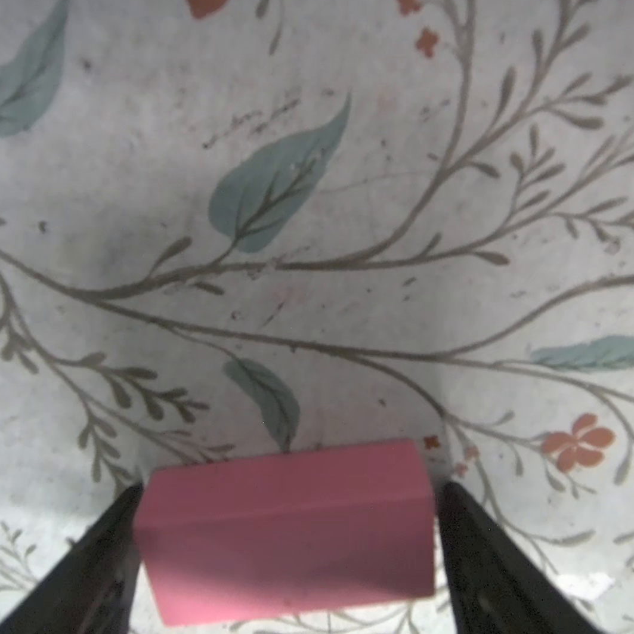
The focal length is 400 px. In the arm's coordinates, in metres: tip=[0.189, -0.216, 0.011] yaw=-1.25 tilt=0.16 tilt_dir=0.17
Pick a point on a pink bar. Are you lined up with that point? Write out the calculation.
Pink bar: at (285, 540)
Spot straight below the gripper: (289, 510)
Offset right in the image ≈ 0.000 m
Offset up in the image ≈ 0.005 m (as if seen from straight overhead; perspective puts the point's pixel below the landing spot)
Image right, in the arm's axes = (cos(yaw), sin(yaw)) = (cos(-1.25), sin(-1.25)) = (0.315, -0.949)
Image up, in the arm's axes = (-sin(yaw), cos(yaw)) = (0.949, 0.315)
Move = offset right × image right + offset up × image up = 0.000 × (0.315, -0.949) + 0.005 × (0.949, 0.315) = (0.005, 0.002) m
Target = tip + move = (0.189, -0.216) + (0.005, 0.002) = (0.194, -0.214) m
Distance to move = √(0.005² + 0.002²) = 0.005 m
Lined up (within 0.02 m)? 0.005 < 0.02, so yes
